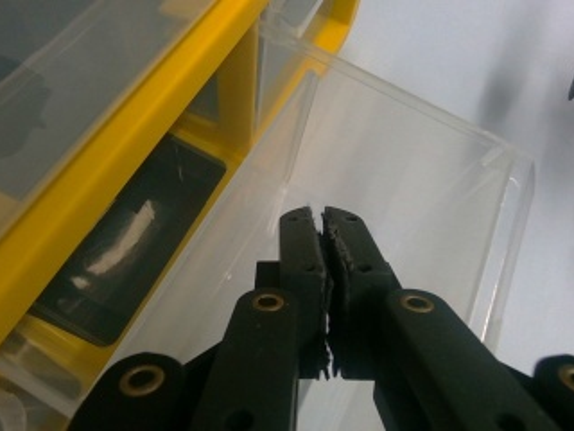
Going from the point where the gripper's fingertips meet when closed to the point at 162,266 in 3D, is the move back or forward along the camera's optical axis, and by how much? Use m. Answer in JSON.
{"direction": "forward", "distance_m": 0.059}

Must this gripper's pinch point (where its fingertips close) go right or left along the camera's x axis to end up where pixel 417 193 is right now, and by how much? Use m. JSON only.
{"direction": "right", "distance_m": 0.069}

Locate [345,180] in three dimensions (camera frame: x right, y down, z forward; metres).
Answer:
(0.035, -0.021, 0.233)

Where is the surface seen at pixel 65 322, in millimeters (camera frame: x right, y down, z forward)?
(-89, 43, 153)

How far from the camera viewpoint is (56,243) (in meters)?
0.078

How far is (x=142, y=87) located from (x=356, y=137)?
17.6 centimetres

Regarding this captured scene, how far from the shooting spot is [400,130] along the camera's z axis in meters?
0.134

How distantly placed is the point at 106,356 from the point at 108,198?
9.1cm

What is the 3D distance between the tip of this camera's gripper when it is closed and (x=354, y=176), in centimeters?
13.0

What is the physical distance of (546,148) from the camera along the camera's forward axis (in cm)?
26.3

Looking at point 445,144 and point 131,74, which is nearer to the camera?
point 131,74

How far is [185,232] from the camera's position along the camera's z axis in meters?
0.180

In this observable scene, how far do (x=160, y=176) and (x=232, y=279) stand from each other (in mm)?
62

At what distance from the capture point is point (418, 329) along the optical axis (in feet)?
0.208

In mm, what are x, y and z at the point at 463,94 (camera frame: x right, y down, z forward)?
(125, -86, 276)

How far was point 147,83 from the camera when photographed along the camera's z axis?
9.4 cm

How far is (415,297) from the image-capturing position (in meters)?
0.072

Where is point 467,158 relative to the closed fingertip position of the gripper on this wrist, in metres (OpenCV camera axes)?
(0.052, -0.026, 0.019)

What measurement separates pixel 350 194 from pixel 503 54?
0.603 feet

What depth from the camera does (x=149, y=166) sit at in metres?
0.190

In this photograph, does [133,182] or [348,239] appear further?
[133,182]

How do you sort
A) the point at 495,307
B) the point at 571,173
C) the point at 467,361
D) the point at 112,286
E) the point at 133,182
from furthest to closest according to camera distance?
1. the point at 571,173
2. the point at 495,307
3. the point at 133,182
4. the point at 112,286
5. the point at 467,361

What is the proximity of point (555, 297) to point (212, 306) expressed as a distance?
18.7 cm

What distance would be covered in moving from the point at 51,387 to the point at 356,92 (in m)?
0.116

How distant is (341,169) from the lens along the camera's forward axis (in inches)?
9.31

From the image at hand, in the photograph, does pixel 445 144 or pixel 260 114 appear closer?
pixel 445 144

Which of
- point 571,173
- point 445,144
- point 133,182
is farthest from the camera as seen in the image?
point 571,173
